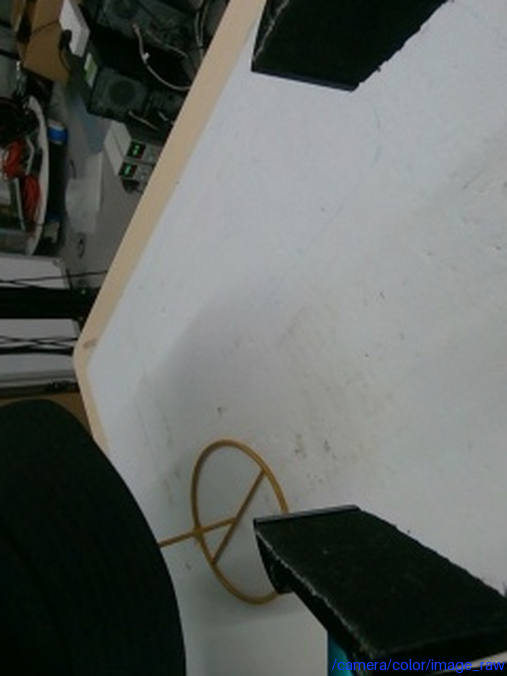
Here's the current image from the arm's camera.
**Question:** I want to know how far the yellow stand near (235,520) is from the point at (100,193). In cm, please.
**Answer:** 240.7

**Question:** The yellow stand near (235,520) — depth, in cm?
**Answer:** 45.5

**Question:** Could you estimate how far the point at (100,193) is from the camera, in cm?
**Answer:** 250.3

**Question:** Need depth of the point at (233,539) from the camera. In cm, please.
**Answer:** 46.5

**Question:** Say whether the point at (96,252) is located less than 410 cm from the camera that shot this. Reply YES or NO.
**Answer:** YES

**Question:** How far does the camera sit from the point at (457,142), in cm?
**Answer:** 27.7

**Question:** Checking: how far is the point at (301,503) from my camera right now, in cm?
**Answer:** 38.7

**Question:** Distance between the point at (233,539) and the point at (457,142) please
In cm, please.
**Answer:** 40.1

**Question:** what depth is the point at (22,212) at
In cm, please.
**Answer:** 300.7

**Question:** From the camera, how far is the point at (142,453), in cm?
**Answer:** 62.0

